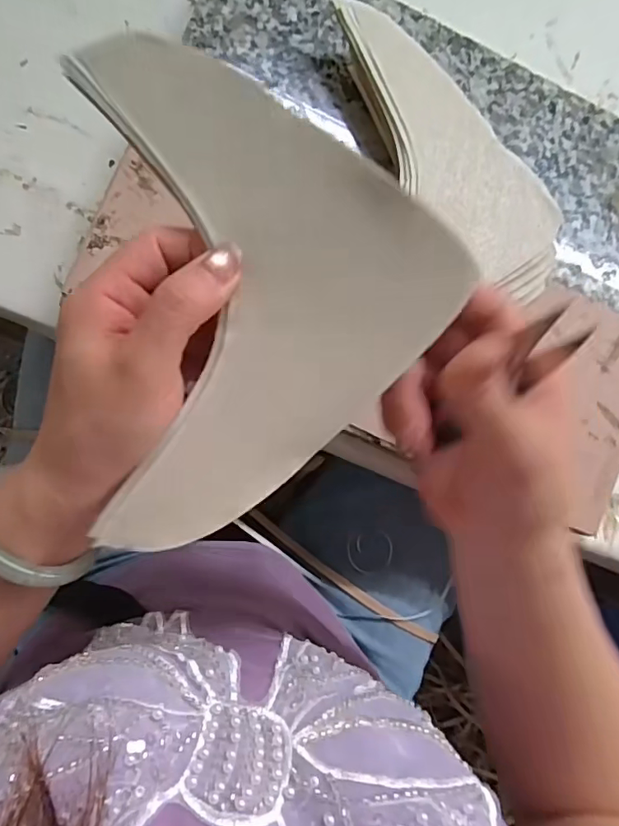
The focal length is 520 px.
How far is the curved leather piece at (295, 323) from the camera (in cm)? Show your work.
Opposite edges: (160, 37), (160, 552)
True size ≈ 20.4 cm
Size in the image = 552 − 37 = 515 px
Distance from the camera = focal length × true size / size in the image = 520 × 20.4 / 515 = 20.6 cm
